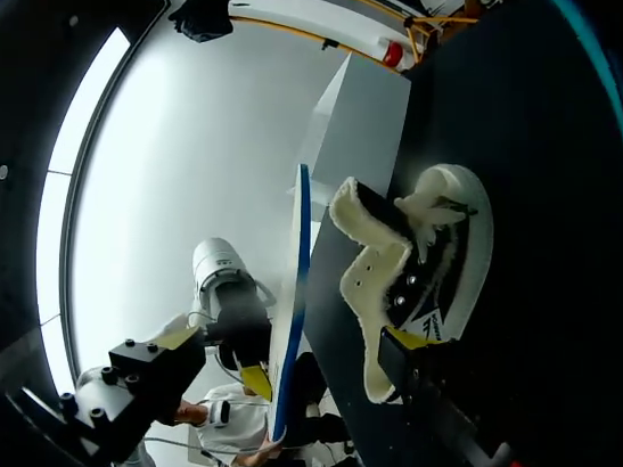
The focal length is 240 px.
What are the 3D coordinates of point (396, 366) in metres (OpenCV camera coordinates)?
(0.037, 0.055, 0.086)

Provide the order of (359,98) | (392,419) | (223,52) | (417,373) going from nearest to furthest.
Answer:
(417,373) → (392,419) → (359,98) → (223,52)

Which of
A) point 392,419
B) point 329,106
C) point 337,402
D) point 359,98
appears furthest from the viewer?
point 329,106

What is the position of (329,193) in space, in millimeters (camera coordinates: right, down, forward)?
(35, -77, 453)

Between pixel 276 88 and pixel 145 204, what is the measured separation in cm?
124.8

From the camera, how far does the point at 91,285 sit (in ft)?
4.109

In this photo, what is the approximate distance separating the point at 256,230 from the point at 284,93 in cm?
101.9

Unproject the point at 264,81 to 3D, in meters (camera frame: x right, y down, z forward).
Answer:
(-0.320, -1.132, 1.494)

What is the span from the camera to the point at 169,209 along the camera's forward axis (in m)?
1.402

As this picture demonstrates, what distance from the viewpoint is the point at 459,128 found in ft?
0.838

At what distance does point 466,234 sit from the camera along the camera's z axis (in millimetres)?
175

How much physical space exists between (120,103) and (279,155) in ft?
4.733

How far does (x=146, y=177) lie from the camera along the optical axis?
134.9cm

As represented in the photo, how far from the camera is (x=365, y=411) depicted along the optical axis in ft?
0.846

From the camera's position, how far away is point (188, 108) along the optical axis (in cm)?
139.0

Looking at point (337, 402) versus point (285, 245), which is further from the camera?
point (285, 245)

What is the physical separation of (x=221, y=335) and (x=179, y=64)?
204.6cm

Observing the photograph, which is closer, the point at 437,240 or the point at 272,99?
the point at 437,240

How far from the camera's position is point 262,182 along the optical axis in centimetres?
154.5

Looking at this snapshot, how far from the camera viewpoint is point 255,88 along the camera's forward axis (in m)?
1.486

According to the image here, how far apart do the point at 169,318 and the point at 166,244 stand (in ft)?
1.777

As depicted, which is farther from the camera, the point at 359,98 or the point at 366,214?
the point at 359,98

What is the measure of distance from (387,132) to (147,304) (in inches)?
70.02
